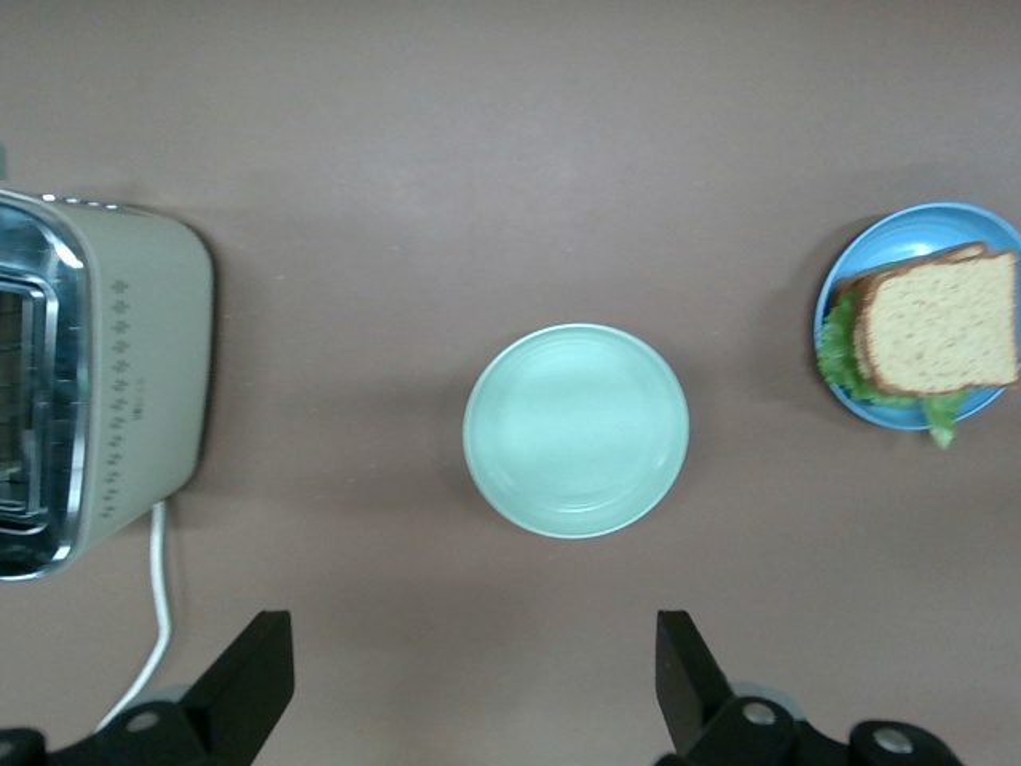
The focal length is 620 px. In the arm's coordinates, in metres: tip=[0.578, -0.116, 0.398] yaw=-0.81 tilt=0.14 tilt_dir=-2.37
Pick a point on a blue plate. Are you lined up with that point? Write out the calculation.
Blue plate: at (576, 415)
Where the gripper would land: (502, 359)
Error right in the picture ≈ 0.066 m
Error up in the picture ≈ -0.056 m
Picture right, in the arm's axes = (cos(yaw), sin(yaw)) = (cos(-0.81), sin(-0.81)) = (0.689, -0.724)
Picture up, in the arm's axes = (-sin(yaw), cos(yaw)) = (0.724, 0.689)
Move = error right × picture right + error up × picture up = 0.066 × (0.689, -0.724) + (-0.056) × (0.724, 0.689) = (0.005, -0.086) m
New position = tip + move = (0.578, -0.116) + (0.005, -0.086) = (0.583, -0.202) m
Distance to move = √(0.005² + (-0.086)²) = 0.086 m
Lined up (within 0.02 m)? 0.086 ≥ 0.02, so no
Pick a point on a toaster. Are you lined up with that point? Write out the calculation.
Toaster: at (104, 283)
Where the gripper would land: (502, 359)
Error right in the picture ≈ -0.244 m
Error up in the picture ≈ 0.082 m
Picture right, in the arm's axes = (cos(yaw), sin(yaw)) = (cos(-0.81), sin(-0.81)) = (0.689, -0.724)
Picture up, in the arm's axes = (-sin(yaw), cos(yaw)) = (0.724, 0.689)
Move = error right × picture right + error up × picture up = -0.244 × (0.689, -0.724) + 0.082 × (0.724, 0.689) = (-0.109, 0.233) m
New position = tip + move = (0.578, -0.116) + (-0.109, 0.233) = (0.469, 0.117) m
Distance to move = √((-0.109)² + 0.233²) = 0.257 m
Lined up (within 0.02 m)? 0.257 ≥ 0.02, so no
